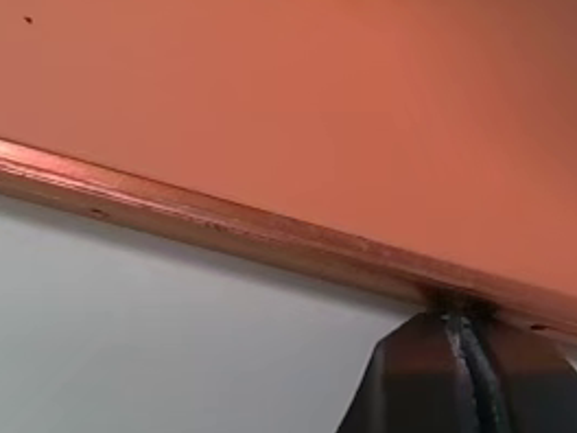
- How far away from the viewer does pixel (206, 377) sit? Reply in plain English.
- The estimated depth of pixel (206, 377) from the camera is 93mm.
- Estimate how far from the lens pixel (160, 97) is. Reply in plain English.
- In camera coordinates, pixel (160, 97) has a depth of 94mm.
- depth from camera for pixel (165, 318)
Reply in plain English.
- The estimated depth of pixel (165, 318) from the camera is 93mm.
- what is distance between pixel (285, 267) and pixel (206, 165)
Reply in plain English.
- In the real scene, pixel (285, 267) and pixel (206, 165) are separated by 14mm, point to point.
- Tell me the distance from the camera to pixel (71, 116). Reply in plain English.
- In this image, the depth of pixel (71, 116) is roughly 92mm.
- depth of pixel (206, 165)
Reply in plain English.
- The distance from the camera to pixel (206, 165) comes out to 93mm.
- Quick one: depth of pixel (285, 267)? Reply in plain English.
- Seen from the camera, pixel (285, 267) lies at a depth of 96mm.
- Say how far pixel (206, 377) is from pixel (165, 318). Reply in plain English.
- The distance separating pixel (206, 377) and pixel (165, 318) is roughly 8mm.
